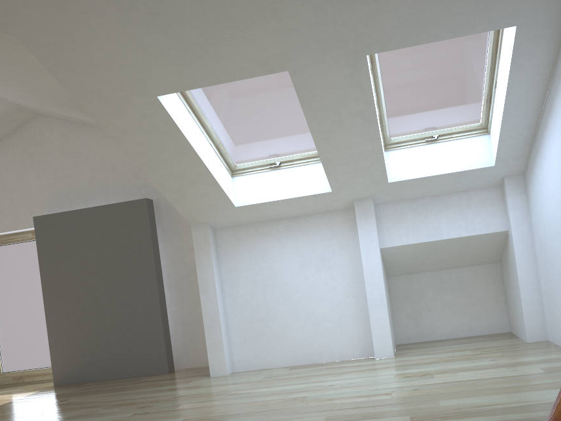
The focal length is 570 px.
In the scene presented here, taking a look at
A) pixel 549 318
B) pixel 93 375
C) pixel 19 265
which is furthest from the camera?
pixel 19 265

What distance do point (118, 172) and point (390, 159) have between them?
3.86 m

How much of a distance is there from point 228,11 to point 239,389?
10.6 ft

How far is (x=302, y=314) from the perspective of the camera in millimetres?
6317

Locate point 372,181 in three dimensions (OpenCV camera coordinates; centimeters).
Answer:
(93, -30, 582)

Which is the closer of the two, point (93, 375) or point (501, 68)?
point (501, 68)

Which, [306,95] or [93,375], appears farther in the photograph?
[93,375]

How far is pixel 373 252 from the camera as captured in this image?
238 inches

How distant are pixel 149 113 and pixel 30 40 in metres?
1.00

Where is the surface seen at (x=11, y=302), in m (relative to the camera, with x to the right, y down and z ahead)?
(-3.84, 1.32, 8.34)

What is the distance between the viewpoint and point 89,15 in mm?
3916

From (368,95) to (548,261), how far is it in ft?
7.68

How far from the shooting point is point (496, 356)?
5041 mm

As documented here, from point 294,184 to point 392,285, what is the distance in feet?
6.29

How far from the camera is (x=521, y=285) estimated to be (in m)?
5.67

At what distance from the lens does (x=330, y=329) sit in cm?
623

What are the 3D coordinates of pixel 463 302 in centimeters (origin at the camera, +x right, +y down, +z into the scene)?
(221, 110, 673)

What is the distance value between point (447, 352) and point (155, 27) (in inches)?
160

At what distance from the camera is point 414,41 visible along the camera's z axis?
417 cm

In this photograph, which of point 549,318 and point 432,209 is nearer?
point 549,318

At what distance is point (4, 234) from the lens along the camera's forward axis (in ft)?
27.6

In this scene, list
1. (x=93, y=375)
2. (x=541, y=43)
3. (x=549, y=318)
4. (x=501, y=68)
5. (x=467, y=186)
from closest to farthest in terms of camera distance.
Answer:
1. (x=541, y=43)
2. (x=501, y=68)
3. (x=549, y=318)
4. (x=467, y=186)
5. (x=93, y=375)

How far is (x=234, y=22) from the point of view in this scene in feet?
13.1
